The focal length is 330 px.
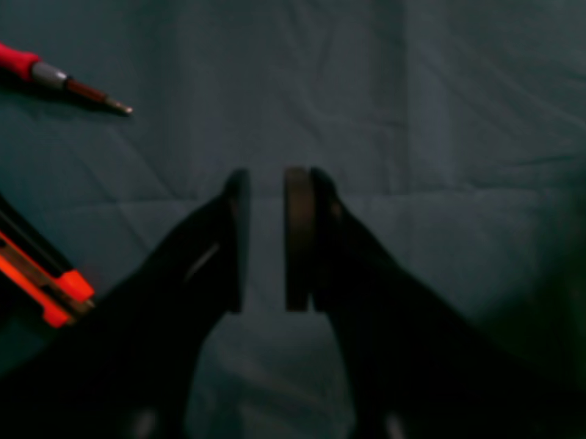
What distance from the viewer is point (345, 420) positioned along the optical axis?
193mm

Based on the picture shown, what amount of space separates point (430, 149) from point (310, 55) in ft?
0.29

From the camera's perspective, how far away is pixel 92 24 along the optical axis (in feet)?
0.65

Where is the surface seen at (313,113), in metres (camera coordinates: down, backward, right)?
(-0.062, -0.194, 0.012)

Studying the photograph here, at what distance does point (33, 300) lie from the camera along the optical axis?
0.18 meters

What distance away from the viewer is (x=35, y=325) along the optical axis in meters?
0.20

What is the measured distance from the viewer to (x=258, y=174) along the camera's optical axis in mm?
195

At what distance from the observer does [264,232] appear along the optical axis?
0.20 m

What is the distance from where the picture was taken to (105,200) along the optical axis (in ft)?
0.65

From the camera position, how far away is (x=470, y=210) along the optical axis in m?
0.19

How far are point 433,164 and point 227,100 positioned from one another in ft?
0.41

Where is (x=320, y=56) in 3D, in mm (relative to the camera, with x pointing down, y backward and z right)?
(-95, -194, 15)

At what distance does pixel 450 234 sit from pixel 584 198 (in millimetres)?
76

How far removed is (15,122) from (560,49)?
0.33 metres

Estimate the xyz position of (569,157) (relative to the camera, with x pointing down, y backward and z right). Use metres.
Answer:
(-0.035, -0.191, 0.154)

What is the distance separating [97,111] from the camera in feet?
0.65

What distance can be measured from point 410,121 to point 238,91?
0.331 feet

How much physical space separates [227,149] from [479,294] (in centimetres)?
16.7
